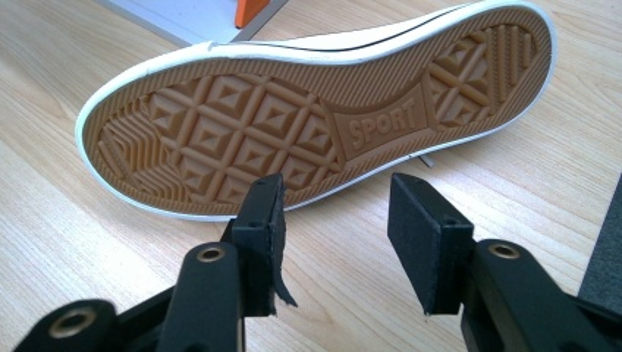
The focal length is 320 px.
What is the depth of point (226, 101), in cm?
14.9
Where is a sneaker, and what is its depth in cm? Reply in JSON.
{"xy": [320, 107], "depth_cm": 15.6}
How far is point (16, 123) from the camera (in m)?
0.229
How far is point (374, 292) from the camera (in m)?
0.173
